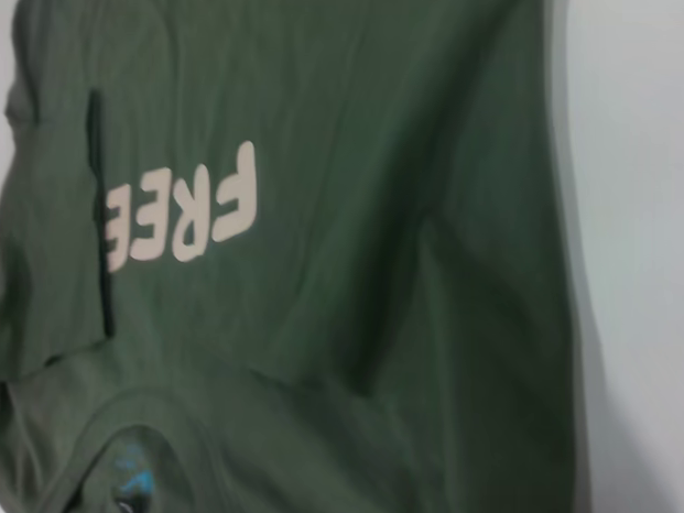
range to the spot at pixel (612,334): 19 cm
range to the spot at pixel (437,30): 25 cm
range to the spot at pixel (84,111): 47 cm
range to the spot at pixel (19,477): 44 cm
